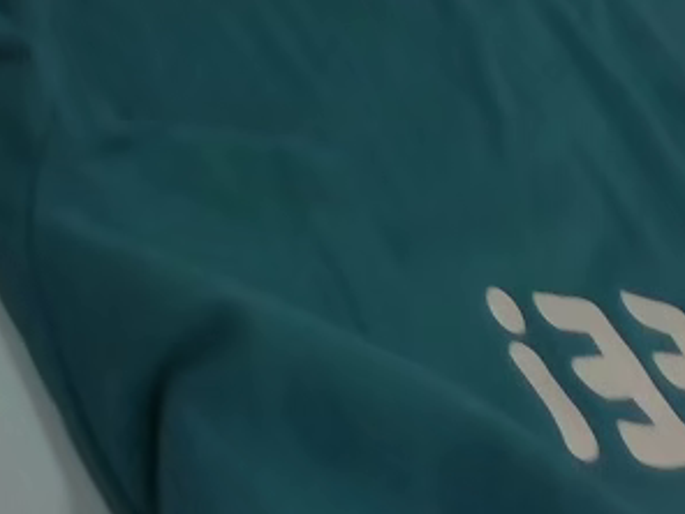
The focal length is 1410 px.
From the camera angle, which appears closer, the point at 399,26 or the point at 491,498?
the point at 491,498

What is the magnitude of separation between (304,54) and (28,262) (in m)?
0.15

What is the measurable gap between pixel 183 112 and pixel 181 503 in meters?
0.13

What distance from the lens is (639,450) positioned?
0.35 metres

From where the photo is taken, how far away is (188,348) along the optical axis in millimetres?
237

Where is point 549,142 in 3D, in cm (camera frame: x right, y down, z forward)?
(6.4, -3.6, 44.8)

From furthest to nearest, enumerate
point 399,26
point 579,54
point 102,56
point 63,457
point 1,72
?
point 579,54
point 399,26
point 102,56
point 1,72
point 63,457

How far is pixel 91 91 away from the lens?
0.991 feet

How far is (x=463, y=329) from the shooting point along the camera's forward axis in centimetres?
34.0

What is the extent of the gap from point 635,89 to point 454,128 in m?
0.13

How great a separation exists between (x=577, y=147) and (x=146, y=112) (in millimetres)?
188

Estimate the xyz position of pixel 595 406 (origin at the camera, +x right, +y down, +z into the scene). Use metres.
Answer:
(0.061, 0.036, 0.355)

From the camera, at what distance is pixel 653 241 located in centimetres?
44.4

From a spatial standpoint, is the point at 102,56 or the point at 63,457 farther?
the point at 102,56

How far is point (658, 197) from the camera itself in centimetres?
47.1

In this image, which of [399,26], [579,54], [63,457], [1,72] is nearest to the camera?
[63,457]

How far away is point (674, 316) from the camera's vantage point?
0.42 m

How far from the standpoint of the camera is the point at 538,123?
45.2 cm

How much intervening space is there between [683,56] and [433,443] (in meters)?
0.37

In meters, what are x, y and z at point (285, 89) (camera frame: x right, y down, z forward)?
(-0.015, -0.044, 0.365)

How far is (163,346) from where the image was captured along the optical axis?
0.24 meters

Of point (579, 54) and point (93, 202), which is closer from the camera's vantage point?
point (93, 202)

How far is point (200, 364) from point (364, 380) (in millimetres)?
30
